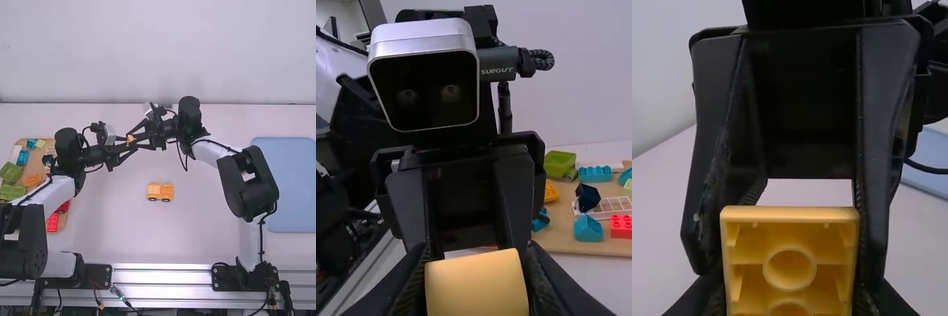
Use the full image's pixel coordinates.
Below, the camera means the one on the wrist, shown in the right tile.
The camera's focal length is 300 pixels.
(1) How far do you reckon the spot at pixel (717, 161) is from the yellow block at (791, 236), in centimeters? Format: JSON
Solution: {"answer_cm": 2.7}
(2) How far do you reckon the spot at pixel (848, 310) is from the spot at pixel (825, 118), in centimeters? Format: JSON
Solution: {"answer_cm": 7.6}
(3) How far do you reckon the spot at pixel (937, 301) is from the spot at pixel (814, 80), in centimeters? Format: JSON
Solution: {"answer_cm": 35.8}
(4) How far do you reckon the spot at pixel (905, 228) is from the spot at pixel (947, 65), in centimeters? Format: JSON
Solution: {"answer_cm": 32.6}
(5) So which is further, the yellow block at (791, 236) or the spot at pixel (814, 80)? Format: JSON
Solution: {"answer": "spot at pixel (814, 80)"}
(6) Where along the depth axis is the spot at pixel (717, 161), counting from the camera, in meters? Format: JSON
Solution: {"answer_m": 0.078}
